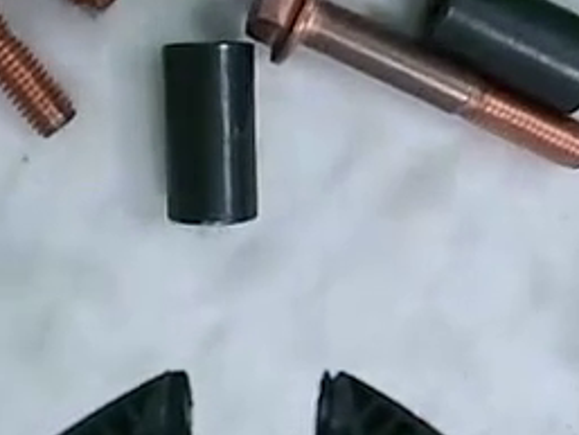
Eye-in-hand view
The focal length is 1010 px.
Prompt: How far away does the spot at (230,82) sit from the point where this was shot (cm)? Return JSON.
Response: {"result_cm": 19}

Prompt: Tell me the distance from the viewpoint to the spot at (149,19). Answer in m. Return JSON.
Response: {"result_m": 0.20}

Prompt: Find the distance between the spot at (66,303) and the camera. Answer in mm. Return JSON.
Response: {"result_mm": 202}

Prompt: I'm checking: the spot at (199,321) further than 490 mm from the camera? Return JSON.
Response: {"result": false}

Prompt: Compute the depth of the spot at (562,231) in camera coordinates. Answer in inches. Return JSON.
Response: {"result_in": 8}

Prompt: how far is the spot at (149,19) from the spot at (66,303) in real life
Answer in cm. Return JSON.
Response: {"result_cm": 6}

